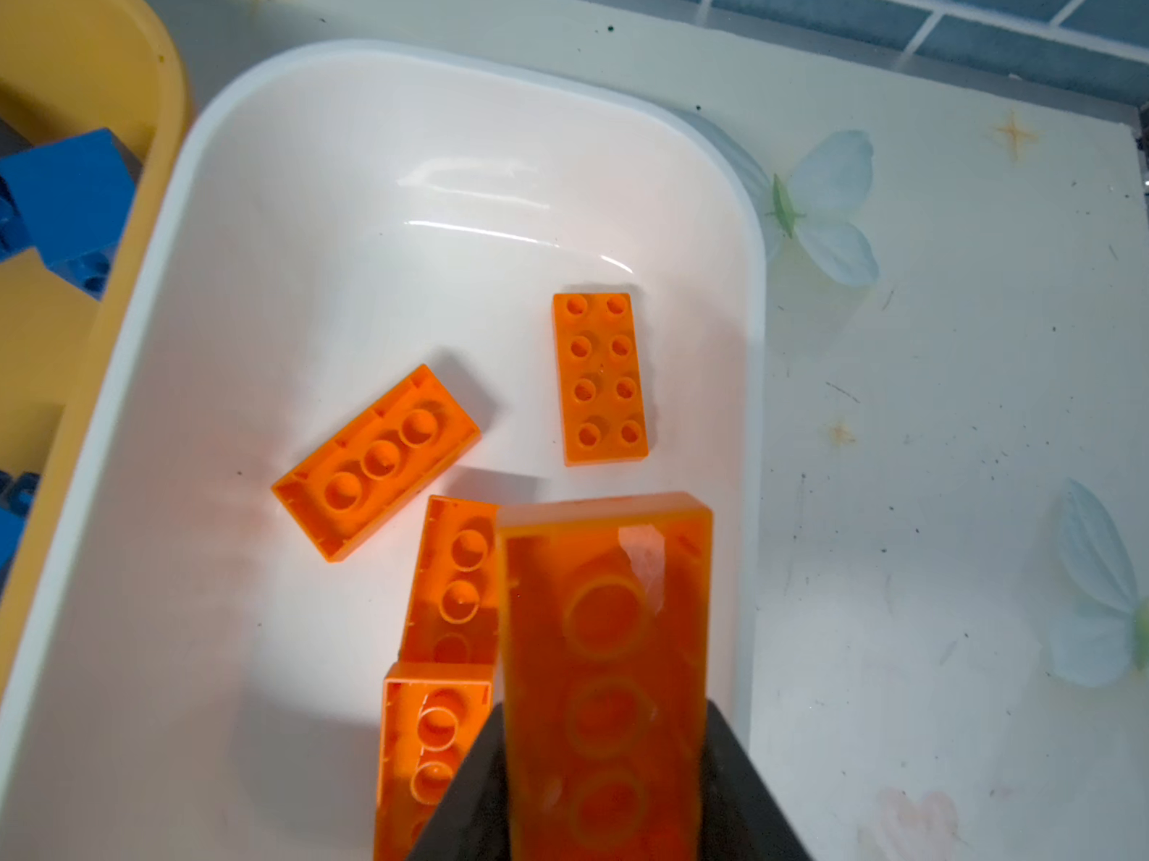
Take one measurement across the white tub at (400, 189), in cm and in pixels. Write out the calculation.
Real span ≈ 16.4 cm
Edges: (84, 446), (758, 477)
Apparent span = sqrt((758 - 84)^2 + (477 - 446)^2) = 675 px
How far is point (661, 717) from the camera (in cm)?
7.4
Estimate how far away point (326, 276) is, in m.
0.18
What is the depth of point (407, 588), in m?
0.17
